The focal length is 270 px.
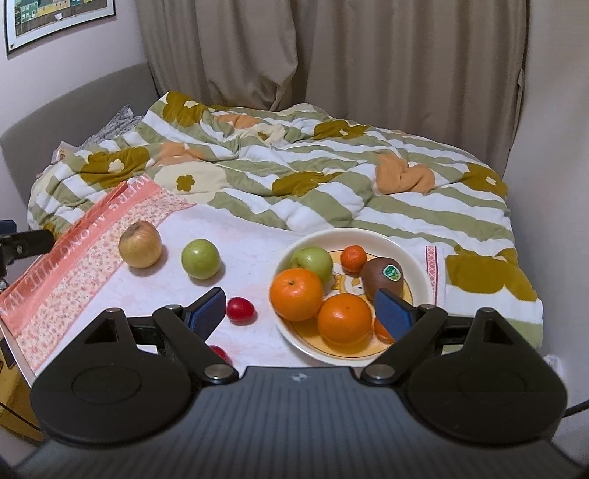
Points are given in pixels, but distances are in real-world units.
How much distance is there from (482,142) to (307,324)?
1.359m

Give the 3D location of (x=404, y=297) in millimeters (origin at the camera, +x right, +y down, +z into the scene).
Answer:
(134, 89, 324)

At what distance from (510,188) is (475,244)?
24.01 inches

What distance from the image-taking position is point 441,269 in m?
0.363

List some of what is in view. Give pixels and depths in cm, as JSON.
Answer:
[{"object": "small mandarin", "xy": [353, 259], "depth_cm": 34.9}, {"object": "green apple", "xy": [201, 259], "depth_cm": 34.2}, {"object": "kiwi", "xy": [383, 275], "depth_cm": 30.9}, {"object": "pink printed cloth", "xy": [85, 251], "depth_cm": 40.6}, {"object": "white bowl", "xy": [412, 274], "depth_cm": 33.6}, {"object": "yellow-brown apple", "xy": [141, 249], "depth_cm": 34.8}]

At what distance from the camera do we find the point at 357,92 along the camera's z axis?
1.273m

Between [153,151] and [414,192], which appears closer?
[414,192]

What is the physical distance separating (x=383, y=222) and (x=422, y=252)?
1.110ft

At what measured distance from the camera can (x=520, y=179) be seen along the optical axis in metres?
0.858

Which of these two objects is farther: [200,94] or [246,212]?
[200,94]

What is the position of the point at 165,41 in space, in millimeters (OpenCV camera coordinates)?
(-826, -1154, 1279)

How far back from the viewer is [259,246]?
413mm

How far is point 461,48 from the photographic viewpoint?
88.9 cm

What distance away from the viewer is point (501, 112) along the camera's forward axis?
950 millimetres

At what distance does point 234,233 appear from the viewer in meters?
0.440

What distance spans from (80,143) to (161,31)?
847mm

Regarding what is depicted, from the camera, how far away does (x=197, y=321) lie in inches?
3.90

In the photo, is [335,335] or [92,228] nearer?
[335,335]
